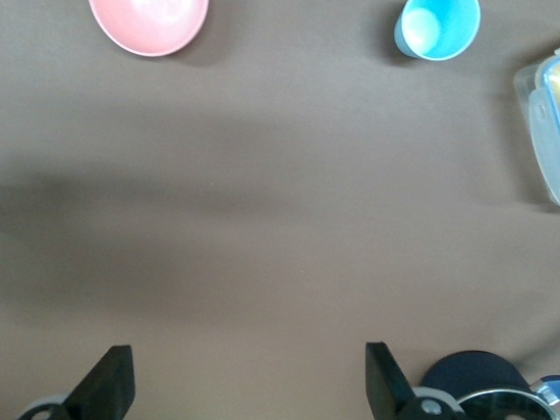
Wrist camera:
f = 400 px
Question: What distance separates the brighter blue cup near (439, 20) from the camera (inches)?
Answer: Approximately 17.8 inches

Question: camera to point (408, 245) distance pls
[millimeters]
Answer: Approximately 543 millimeters

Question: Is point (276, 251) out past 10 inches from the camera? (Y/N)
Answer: Y

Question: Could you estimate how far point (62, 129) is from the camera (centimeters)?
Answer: Approximately 52.1 centimeters

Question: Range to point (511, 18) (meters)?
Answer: Approximately 0.455 meters

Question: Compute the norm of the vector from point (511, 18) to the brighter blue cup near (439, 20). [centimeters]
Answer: Approximately 8.6 centimeters

